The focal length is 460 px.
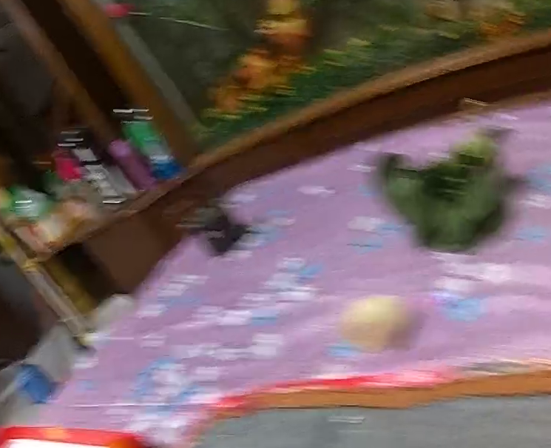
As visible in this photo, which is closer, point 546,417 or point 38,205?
point 546,417

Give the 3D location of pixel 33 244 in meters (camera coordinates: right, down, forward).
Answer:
(-1.192, 0.049, 2.047)

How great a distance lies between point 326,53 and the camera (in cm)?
134.8

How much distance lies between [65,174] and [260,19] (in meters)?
1.26

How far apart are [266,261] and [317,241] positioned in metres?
0.07

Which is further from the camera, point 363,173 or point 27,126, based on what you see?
point 27,126

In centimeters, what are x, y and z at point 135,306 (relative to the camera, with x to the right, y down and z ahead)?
(-20.1, 11.5, 62.6)

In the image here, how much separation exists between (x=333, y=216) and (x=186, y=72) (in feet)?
3.90

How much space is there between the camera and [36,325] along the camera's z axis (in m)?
3.73

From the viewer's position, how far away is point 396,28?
123.2cm

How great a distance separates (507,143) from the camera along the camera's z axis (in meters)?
0.49

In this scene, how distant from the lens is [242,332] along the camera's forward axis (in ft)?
1.38

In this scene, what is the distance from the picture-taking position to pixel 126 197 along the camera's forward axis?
1.84 meters

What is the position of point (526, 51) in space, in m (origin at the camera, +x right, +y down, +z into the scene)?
(0.657, -0.502, 1.025)

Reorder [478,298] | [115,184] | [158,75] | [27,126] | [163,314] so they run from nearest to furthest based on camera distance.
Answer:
[478,298], [163,314], [158,75], [115,184], [27,126]

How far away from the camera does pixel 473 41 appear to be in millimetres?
1136

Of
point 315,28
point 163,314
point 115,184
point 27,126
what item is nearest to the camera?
point 163,314

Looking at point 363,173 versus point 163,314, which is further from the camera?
point 363,173

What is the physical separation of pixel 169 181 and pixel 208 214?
1.06 meters

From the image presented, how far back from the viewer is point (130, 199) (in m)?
1.77

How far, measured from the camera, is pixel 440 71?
114.6 centimetres

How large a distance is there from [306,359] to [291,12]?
1.22m

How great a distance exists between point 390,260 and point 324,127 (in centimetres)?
103.2
